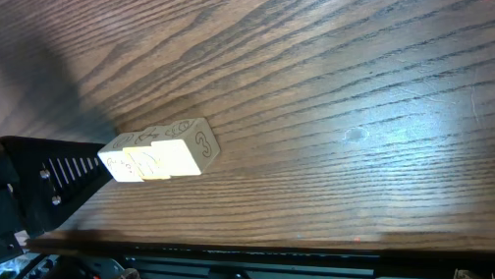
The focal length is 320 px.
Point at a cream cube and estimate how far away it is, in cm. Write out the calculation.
Pixel: (185, 145)
Edge pixels: (162, 161), (213, 134)
Size in the image = sqrt((213 - 162)^2 + (161 - 134)^2) = 58 px
Actual size ≈ 4.0 cm
Depth = focal length * actual size / size in the image = 320 * 4.0 / 58 = 22.1 cm
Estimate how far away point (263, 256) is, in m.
0.30
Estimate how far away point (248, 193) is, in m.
0.27
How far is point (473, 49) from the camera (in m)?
0.15
